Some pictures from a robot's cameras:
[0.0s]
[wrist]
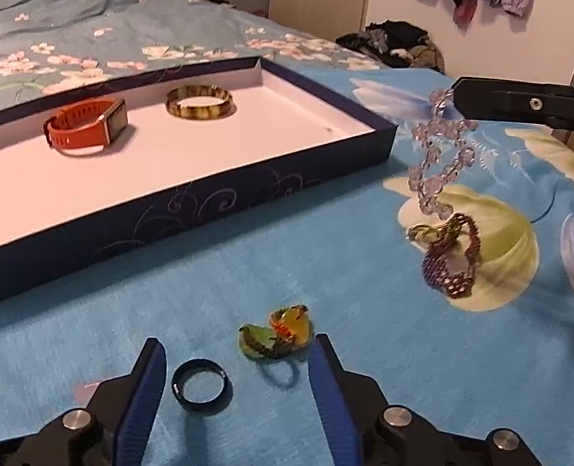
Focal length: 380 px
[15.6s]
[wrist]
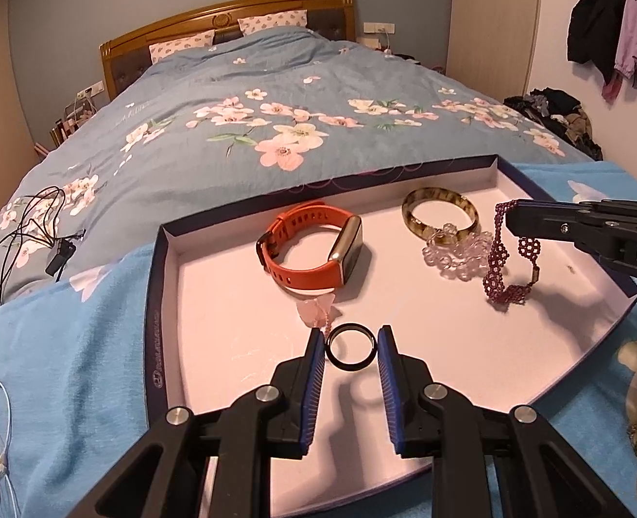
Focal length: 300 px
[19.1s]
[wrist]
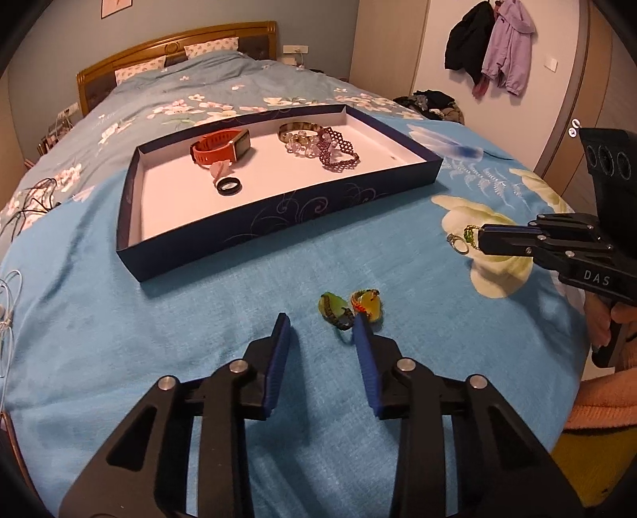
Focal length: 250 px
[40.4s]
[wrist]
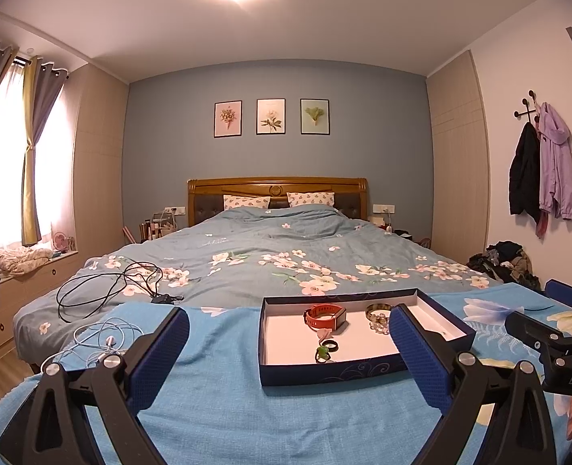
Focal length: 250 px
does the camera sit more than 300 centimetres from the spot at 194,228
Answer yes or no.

no

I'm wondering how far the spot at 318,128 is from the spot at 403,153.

97.0 centimetres

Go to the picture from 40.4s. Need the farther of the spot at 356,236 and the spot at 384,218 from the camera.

the spot at 384,218

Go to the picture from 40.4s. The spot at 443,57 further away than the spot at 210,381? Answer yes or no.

yes

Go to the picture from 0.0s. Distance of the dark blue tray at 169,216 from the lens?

18.9 centimetres

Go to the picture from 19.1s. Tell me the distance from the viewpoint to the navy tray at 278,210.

16.3 centimetres

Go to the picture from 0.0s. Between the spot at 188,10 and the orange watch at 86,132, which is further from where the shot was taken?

the spot at 188,10

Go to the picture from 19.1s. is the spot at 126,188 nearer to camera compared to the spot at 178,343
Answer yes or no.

no

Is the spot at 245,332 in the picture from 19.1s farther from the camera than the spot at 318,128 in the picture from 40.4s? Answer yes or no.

no

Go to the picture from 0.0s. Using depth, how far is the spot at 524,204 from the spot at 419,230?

13.4 centimetres

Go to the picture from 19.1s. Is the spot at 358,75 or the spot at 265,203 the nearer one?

the spot at 265,203

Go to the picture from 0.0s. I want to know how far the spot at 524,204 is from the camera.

28.4 centimetres

